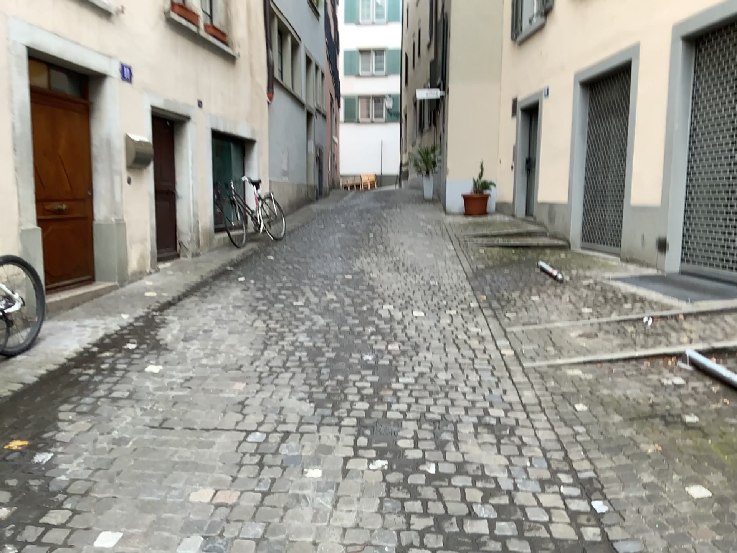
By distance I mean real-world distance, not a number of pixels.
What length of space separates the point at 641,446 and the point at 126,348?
3270mm

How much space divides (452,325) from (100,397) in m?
2.66

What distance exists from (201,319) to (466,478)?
9.73ft

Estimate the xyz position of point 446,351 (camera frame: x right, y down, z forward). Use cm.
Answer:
(59, 52, 430)

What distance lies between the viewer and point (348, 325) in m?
4.87

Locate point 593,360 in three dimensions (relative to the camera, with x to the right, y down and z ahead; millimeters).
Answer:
(1532, 553, 4055)

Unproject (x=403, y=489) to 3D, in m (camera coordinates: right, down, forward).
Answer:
(0.17, 0.90, 2.58)

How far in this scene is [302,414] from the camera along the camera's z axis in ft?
10.7

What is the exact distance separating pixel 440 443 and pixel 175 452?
1.26 m

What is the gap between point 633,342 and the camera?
170 inches

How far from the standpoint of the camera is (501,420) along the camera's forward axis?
3232mm

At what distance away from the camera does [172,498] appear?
2.49m

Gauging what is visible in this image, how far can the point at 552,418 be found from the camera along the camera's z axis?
10.7 feet

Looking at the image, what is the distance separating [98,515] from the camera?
7.77 feet

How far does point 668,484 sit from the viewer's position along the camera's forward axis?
2580 millimetres

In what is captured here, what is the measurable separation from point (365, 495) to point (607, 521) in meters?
0.95

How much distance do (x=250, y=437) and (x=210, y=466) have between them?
30 centimetres

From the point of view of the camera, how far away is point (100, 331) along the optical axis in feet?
15.2
